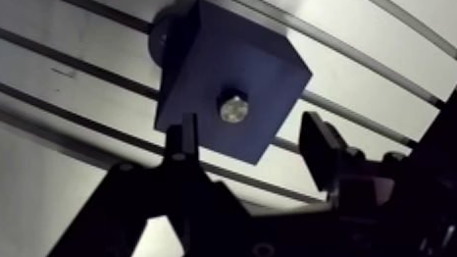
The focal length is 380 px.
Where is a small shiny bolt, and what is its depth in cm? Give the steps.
Position in the image: (233, 109)
Opposite edges: (224, 119), (243, 100)
Apparent size = √((243 − 224)² + (119 − 100)²) = 27 px
Physical size ≈ 1.6 cm
Distance = focal length × physical size ÷ apparent size = 380 × 1.6 ÷ 27 = 22.5 cm
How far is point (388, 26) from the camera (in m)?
0.274
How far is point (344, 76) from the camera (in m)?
0.295
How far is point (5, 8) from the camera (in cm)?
27.2
